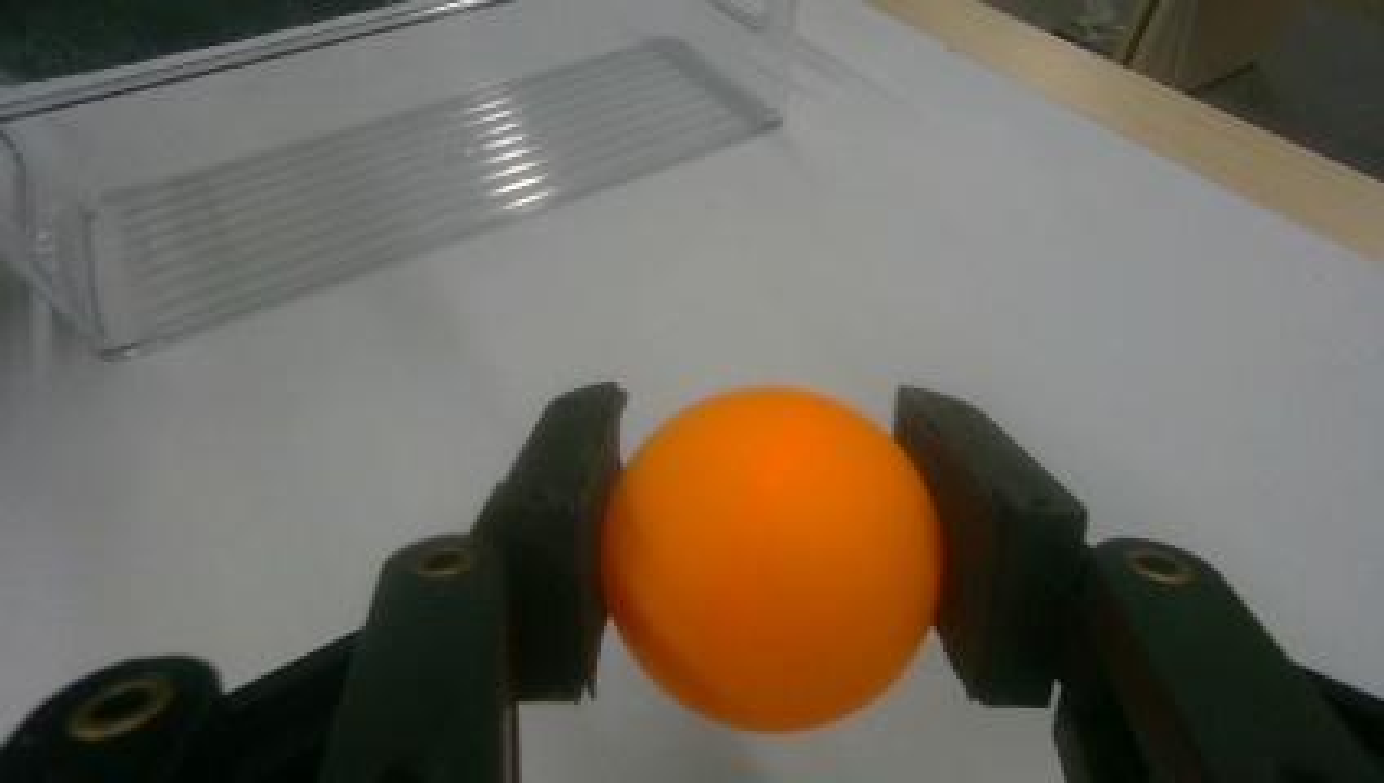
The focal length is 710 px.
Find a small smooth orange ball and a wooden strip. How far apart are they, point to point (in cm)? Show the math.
Small smooth orange ball: at (771, 536), depth ≈ 6.9 cm
Wooden strip: at (1274, 171), depth ≈ 29.8 cm
Difference in the image plane ≈ 26.3 cm
Depth difference = 29.8 - 6.9 = 22.9 cm
Distance = sqrt(difference in the image plane^2 + depth difference^2) = sqrt(26.3^2 + 22.9^2) = 34.9 cm
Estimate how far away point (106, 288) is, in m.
0.225
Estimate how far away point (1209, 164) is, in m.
0.300
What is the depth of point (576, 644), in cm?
7.1
